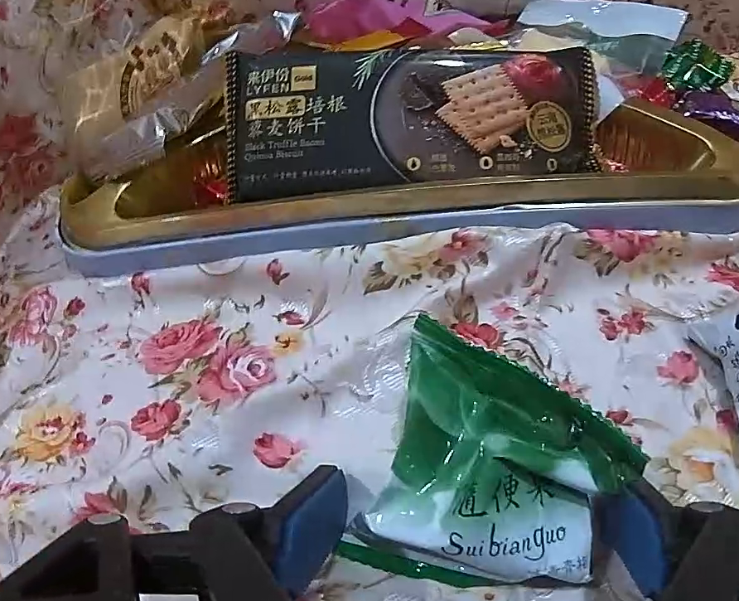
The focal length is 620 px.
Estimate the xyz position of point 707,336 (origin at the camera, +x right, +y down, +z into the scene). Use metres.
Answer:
(0.105, 0.011, 0.173)

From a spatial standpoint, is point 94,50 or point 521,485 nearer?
point 521,485

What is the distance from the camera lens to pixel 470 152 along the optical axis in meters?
0.209

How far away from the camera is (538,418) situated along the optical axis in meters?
0.132

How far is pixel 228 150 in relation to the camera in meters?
0.220

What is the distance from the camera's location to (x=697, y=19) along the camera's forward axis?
332 mm

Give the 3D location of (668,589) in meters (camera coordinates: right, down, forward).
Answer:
(0.038, 0.038, 0.068)

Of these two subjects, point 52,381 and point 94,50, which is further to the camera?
point 94,50

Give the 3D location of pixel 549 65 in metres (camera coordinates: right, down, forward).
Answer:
(0.064, -0.088, 0.211)

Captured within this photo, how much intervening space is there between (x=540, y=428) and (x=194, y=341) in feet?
0.426

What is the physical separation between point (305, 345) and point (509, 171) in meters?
0.092

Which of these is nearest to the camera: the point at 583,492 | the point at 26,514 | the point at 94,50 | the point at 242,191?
the point at 583,492

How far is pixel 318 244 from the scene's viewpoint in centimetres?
21.6

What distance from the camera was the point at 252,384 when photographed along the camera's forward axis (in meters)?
0.194

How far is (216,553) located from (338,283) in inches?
5.30

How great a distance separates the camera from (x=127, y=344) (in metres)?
0.215

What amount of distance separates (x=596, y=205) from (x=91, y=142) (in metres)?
0.206

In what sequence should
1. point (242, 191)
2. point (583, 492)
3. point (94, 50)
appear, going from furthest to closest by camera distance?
point (94, 50)
point (242, 191)
point (583, 492)

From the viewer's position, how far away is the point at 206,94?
24.1cm

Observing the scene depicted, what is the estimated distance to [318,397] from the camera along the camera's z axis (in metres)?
0.185

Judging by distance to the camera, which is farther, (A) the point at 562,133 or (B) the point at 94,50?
(B) the point at 94,50

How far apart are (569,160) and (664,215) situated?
0.131ft

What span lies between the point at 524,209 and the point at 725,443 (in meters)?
0.102
